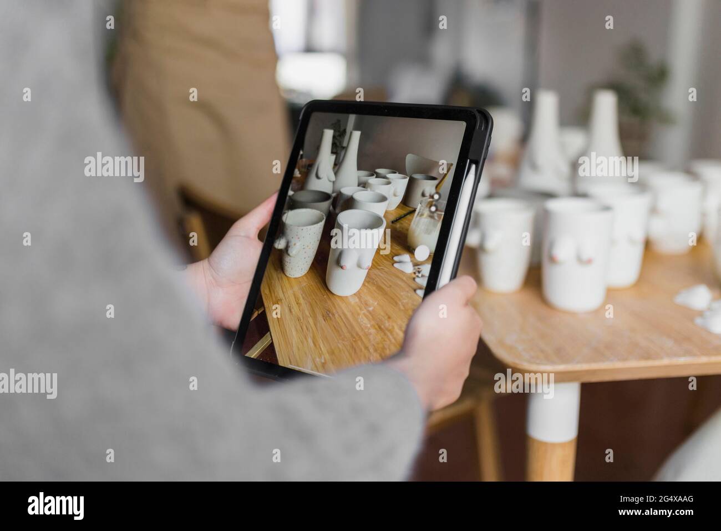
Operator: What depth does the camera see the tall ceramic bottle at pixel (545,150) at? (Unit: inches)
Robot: around 49.1 in
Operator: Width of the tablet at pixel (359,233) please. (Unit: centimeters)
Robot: around 16.9 cm
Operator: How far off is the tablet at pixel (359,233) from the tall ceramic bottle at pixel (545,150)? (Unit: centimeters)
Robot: around 56.0 cm
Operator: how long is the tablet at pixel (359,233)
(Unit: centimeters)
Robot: around 28.4 cm
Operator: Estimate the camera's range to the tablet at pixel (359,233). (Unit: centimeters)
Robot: around 77.3 cm
